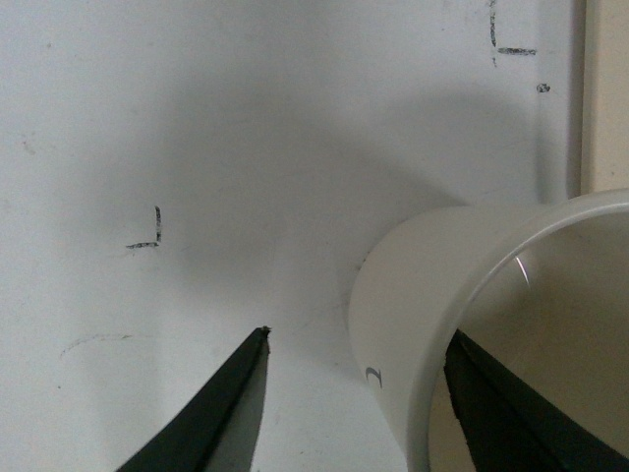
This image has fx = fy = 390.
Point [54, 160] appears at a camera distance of 14 centimetres.
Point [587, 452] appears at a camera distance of 6 centimetres.
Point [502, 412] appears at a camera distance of 7 centimetres.
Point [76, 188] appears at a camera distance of 14 centimetres.
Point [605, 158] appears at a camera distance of 17 centimetres.
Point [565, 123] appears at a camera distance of 16 centimetres.
